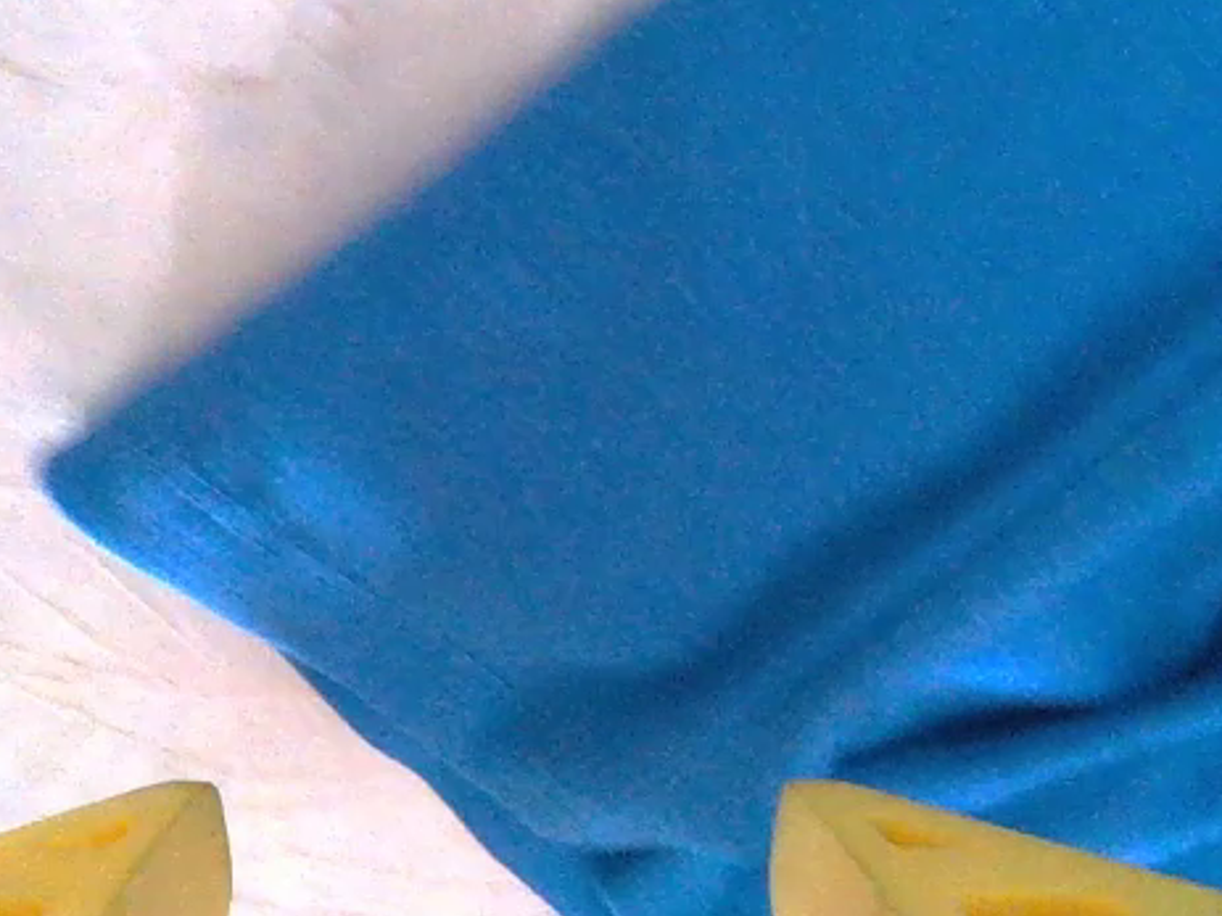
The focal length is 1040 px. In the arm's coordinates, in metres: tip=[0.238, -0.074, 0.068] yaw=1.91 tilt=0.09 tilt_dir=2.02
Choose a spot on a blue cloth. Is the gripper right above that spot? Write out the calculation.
Blue cloth: pixel (843, 399)
Spot straight below the gripper: (461, 538)
Offset right in the image ≈ 0.050 m
Offset up in the image ≈ 0.018 m
Image right, in the arm's axes = (cos(yaw), sin(yaw)) = (cos(1.91), sin(1.91)) = (-0.333, 0.943)
Image up, in the arm's axes = (-sin(yaw), cos(yaw)) = (-0.943, -0.333)
Move = offset right × image right + offset up × image up = 0.050 × (-0.333, 0.943) + 0.018 × (-0.943, -0.333) = (-0.034, 0.041) m
New position = tip + move = (0.238, -0.074) + (-0.034, 0.041) = (0.204, -0.033) m
Distance to move = √((-0.034)² + 0.041²) = 0.053 m
Lined up (within 0.02 m)? 0.053 ≥ 0.02, so no
